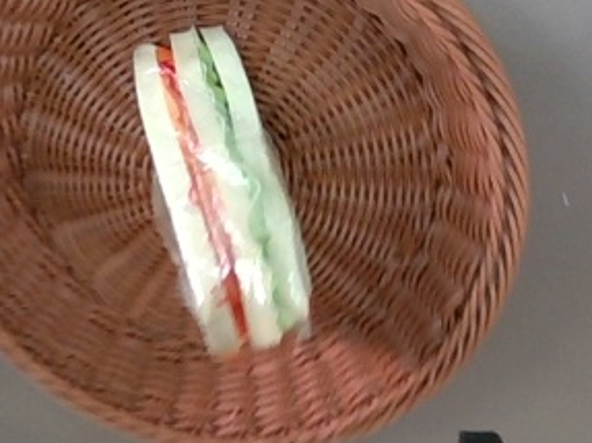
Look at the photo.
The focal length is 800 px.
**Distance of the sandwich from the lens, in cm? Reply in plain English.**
About 34.2 cm from the camera.

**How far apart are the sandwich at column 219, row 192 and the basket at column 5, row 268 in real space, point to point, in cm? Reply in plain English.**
That's roughly 15.6 cm.

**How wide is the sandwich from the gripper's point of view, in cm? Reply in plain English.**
5.2 cm wide.

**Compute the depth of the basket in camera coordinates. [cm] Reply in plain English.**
It's about 42.8 cm away.

